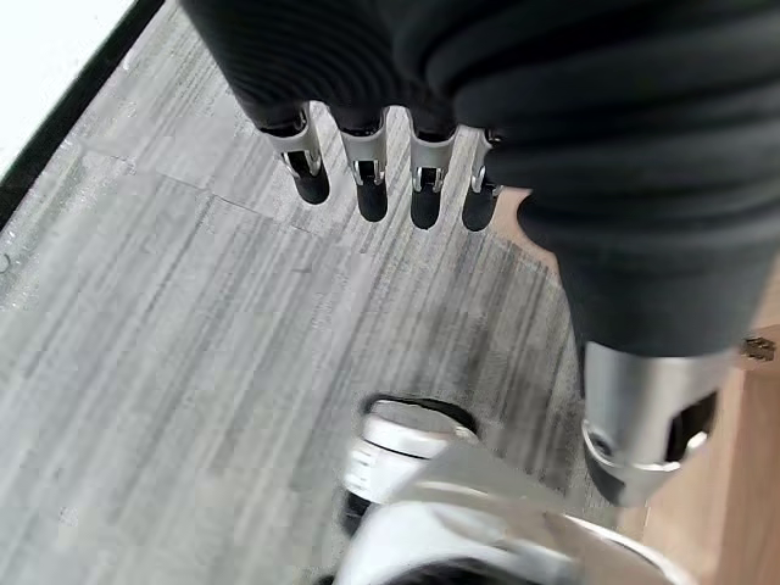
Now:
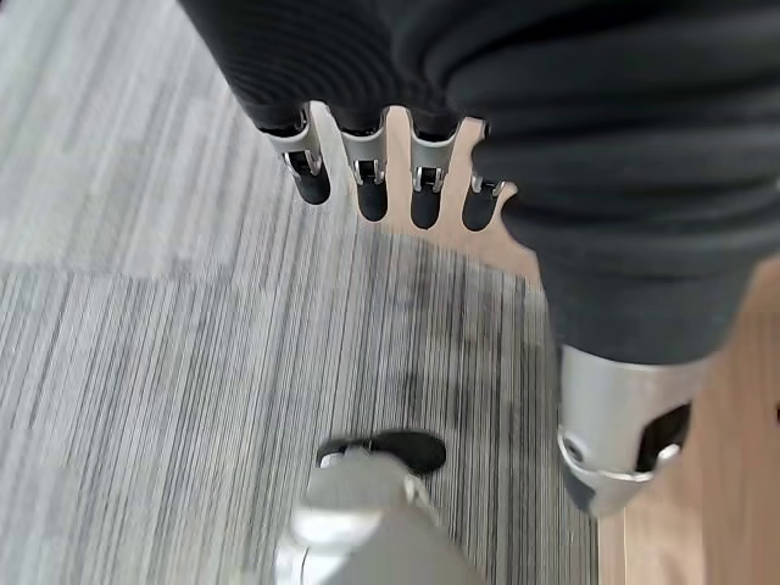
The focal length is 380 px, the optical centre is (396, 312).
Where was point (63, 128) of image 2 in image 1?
hidden
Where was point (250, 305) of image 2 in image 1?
[351, 265]
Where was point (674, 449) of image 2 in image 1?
on the gripper
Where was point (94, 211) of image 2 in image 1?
[243, 153]
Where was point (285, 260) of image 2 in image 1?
[390, 235]
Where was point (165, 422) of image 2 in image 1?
[257, 343]
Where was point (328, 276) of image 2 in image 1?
[423, 258]
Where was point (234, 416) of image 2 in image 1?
[315, 354]
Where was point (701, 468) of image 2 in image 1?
[724, 518]
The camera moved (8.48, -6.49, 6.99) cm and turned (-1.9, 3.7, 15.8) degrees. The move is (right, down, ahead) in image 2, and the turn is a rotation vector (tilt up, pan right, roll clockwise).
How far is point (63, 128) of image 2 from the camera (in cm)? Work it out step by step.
In image 1: hidden, so can't triangulate
Depth ≈ 67.9 cm
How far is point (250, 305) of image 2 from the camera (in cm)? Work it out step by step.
In image 1: (351, 265)
Lens distortion: small
Corrected for the turn = (351, 265) rotated by (1.9, -3.7, -15.8) degrees = (313, 269)
Shift in x = 313 − 250 = 63 px
Pixels from centre = 313 − 396 = -83 px
Depth = (focal length × move right − pixels from centre × move ahead) / shift = (380 × 8.48 − (-83) × 6.99) / 63 = (3222.4 − (-580.17)) / 63 = 3802.57 / 63 = 60.4 cm
